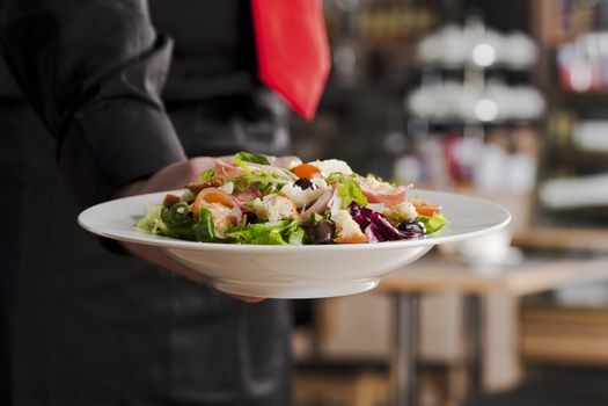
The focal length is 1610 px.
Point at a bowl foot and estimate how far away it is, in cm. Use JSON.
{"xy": [295, 288], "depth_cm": 104.3}
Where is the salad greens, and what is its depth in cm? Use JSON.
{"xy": [291, 207], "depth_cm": 106.4}
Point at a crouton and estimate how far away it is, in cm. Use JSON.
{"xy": [275, 208], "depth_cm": 106.2}
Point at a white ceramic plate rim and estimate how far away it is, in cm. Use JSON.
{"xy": [196, 245], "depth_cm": 98.5}
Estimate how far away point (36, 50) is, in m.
1.27
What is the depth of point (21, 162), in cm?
141.1
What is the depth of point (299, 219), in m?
1.06
